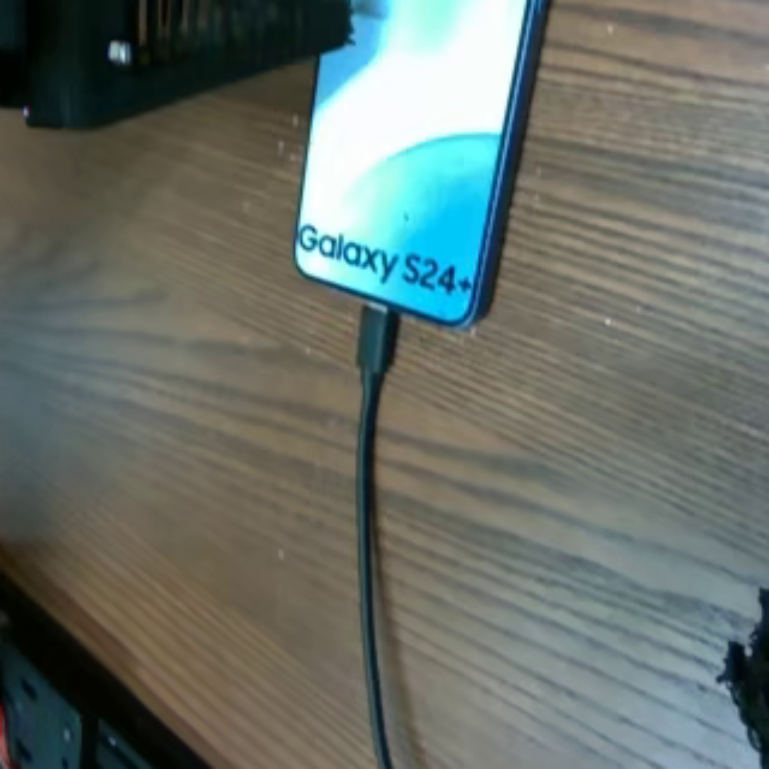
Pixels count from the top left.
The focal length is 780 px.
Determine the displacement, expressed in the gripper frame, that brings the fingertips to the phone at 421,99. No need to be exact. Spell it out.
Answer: eleven millimetres right, forty millimetres up and one hundred sixty-eight millimetres forward
